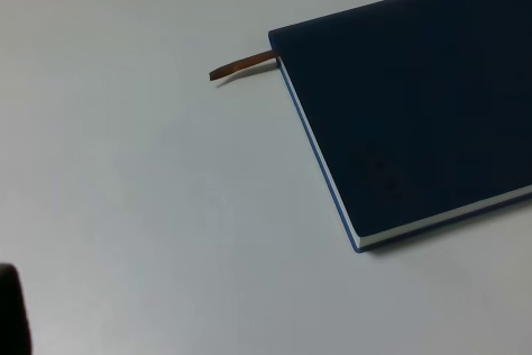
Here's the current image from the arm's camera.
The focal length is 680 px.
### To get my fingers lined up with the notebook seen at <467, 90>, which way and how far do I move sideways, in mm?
Approximately 108 millimetres right.

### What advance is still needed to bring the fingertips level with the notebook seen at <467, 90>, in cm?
That'd be 28.1 centimetres.

